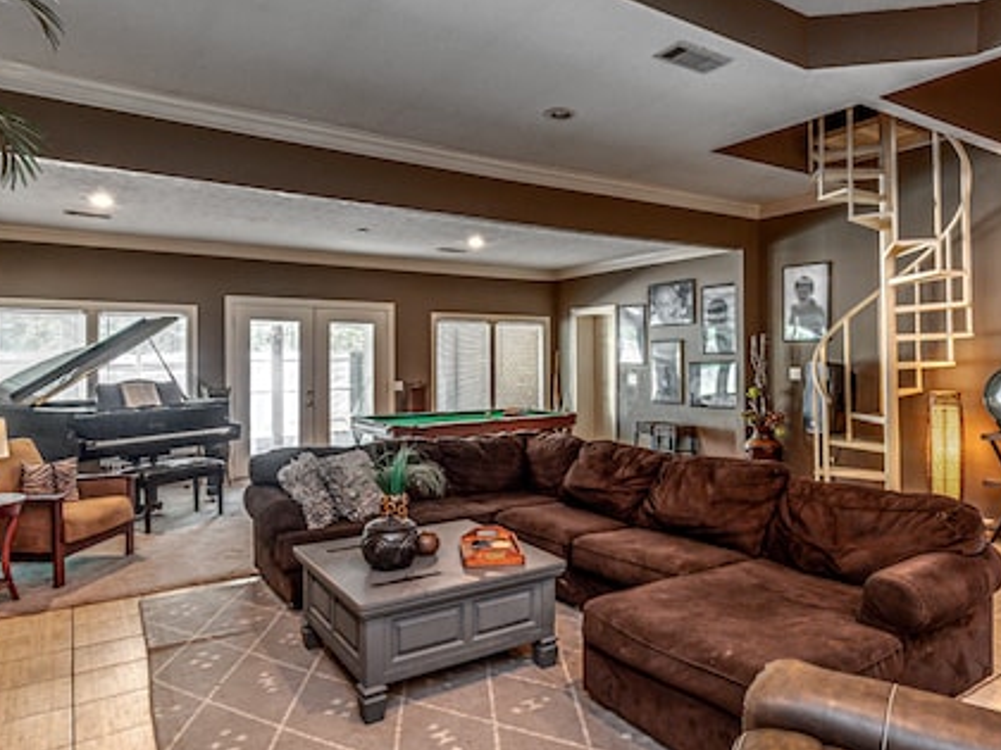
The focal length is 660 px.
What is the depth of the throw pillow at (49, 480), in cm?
405.9
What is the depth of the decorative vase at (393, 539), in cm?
279.3
